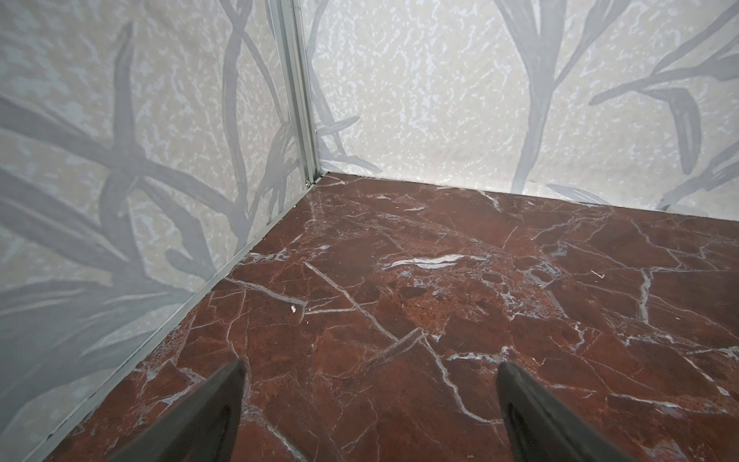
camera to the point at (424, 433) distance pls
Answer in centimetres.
17.5 centimeters
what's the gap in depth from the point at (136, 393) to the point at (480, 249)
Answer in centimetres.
11.8 centimeters
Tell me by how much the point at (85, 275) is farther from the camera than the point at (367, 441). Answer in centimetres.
6.1 centimeters
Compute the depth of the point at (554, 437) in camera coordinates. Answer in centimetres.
6.6 centimeters
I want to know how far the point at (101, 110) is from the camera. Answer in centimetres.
22.7 centimeters
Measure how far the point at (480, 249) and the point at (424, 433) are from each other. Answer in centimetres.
20.3 centimeters
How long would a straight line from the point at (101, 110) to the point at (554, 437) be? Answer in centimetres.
35.7 centimeters
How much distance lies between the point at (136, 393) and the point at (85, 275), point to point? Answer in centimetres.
11.5 centimeters
